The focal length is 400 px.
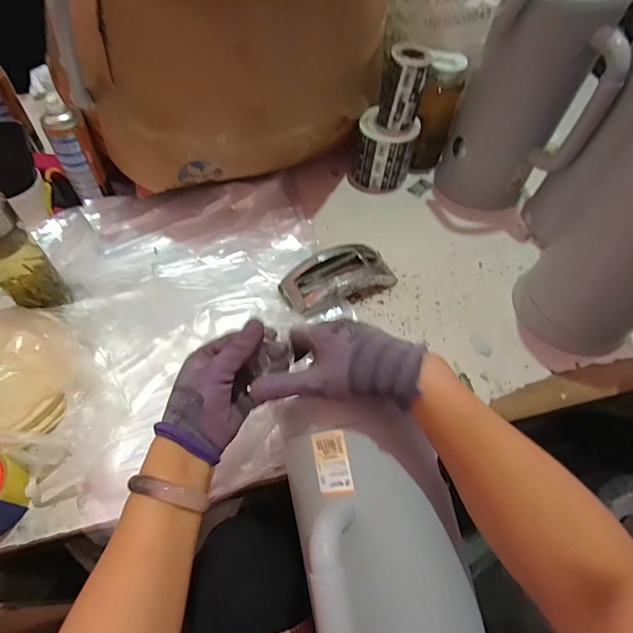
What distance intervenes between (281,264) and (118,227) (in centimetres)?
30.1

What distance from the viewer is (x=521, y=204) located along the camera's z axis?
0.824m

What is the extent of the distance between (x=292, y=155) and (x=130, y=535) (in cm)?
62.2

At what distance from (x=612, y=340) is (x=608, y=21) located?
41.3 cm

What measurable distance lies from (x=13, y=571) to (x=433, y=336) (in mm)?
739

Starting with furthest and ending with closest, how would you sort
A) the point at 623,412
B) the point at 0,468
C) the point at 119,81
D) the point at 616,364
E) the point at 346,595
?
the point at 623,412, the point at 616,364, the point at 119,81, the point at 0,468, the point at 346,595

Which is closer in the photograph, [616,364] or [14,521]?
[14,521]

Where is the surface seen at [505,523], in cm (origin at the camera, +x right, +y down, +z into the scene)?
(14.7, 16.3, 31.9)

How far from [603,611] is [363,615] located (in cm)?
15.9

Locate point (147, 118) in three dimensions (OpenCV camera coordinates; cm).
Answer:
(-24.8, -28.7, 59.0)

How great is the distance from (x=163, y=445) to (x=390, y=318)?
416 millimetres

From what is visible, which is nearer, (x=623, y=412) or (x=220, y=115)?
(x=220, y=115)

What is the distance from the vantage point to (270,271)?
0.671m

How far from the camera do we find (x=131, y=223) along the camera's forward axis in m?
0.715

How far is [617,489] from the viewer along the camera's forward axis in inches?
25.36

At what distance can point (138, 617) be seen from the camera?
27.1 centimetres

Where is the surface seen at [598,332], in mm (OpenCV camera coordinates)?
(394, 25, 597)

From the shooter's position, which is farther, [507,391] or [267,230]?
[267,230]

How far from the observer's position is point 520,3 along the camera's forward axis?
0.574 meters

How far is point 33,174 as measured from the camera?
0.666 m

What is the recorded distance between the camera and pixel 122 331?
57.2 centimetres

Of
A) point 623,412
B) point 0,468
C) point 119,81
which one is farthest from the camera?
point 623,412

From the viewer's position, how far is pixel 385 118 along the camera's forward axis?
73.7 centimetres
